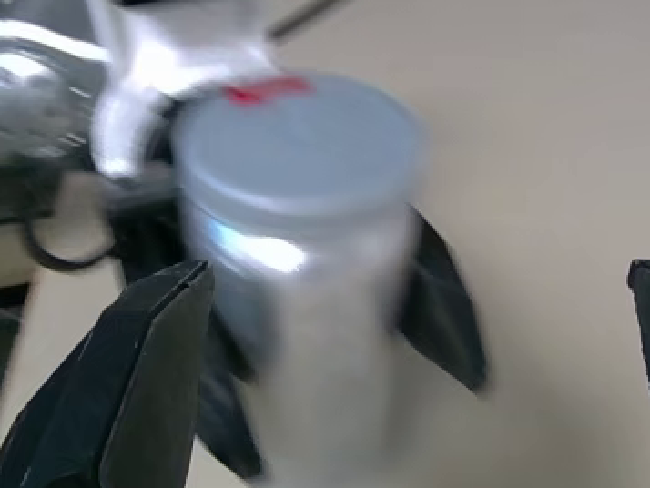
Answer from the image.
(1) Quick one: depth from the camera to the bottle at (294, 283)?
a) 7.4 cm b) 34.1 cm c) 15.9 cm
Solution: c)
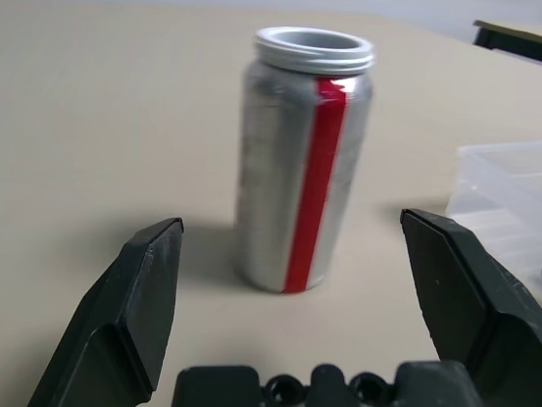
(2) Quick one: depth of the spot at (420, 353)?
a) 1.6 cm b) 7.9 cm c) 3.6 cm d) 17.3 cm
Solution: d)
